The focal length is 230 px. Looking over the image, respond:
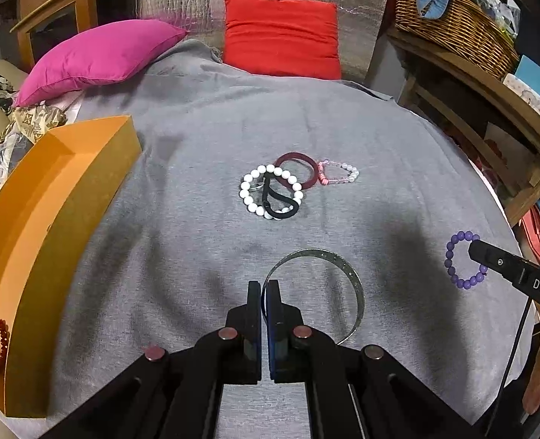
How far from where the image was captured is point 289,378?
0.07 meters

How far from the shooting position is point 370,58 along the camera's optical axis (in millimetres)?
738

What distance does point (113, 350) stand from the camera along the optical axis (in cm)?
13.4

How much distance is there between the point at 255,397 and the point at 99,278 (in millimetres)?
169

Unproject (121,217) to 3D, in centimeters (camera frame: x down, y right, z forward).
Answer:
(-0.4, -15.5, 20.9)

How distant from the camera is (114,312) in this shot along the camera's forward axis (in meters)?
0.15

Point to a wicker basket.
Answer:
[455,25]

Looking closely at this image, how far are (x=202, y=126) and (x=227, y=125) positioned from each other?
3.9 centimetres

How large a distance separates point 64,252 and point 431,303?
1.184 ft

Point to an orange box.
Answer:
(70,233)

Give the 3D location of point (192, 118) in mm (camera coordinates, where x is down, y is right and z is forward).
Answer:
(-172, -128, 352)

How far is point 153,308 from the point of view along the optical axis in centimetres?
16.5

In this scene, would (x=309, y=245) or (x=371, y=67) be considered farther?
(x=371, y=67)

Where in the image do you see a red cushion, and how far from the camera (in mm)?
(282,33), 583 mm

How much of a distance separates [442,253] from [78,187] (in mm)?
410

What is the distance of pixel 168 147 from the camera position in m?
0.29

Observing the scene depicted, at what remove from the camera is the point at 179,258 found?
20.0 cm

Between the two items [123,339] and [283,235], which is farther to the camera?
[283,235]

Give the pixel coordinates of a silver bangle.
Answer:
(354, 282)

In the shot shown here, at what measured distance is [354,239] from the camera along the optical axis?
0.23 meters

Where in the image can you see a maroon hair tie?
(297, 156)

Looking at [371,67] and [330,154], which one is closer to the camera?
[330,154]

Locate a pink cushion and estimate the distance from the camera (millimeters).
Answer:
[101, 59], 266 millimeters
